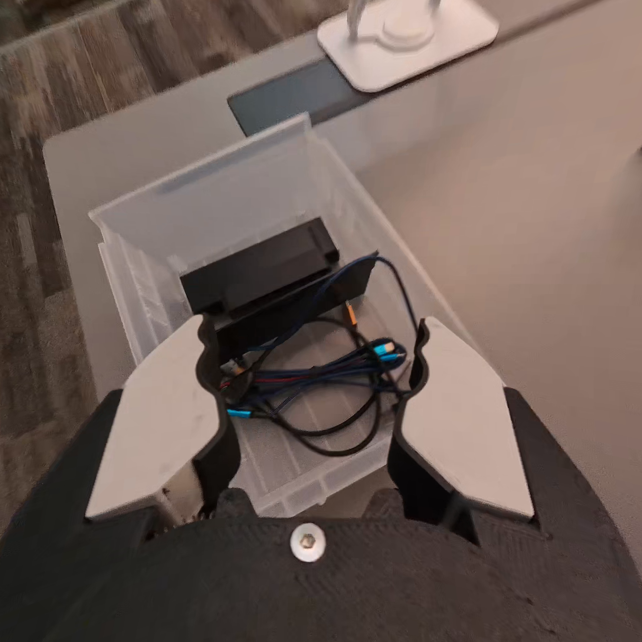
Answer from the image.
[INFO] pixel (91, 402) distance from viewpoint: 1052 mm
[INFO] depth to pixel (329, 176): 284 mm
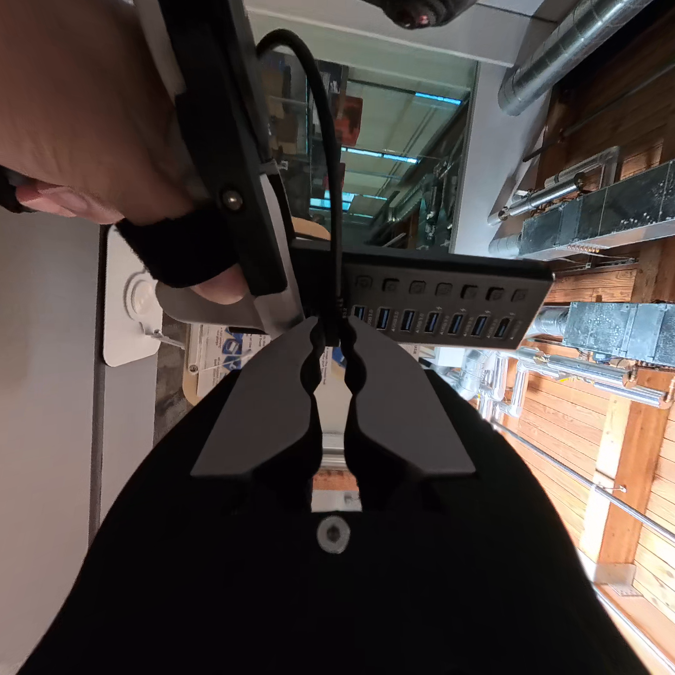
[INFO] pixel (146, 259) distance from viewpoint: 97 mm
[INFO] depth to pixel (576, 428): 2496 mm
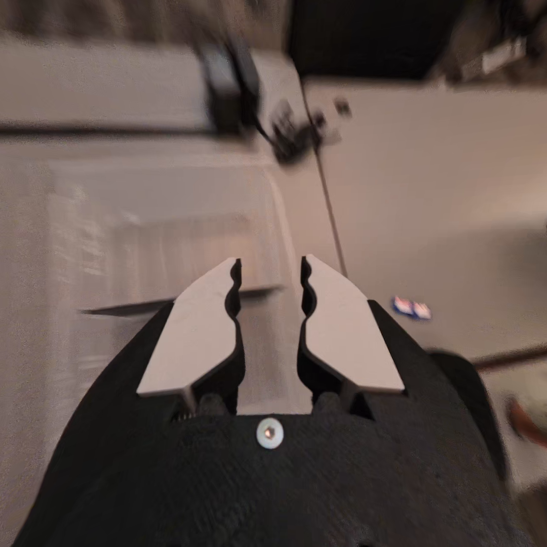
[INFO] pixel (538, 160) distance from viewpoint: 525 mm
[INFO] depth to pixel (159, 190): 342 mm
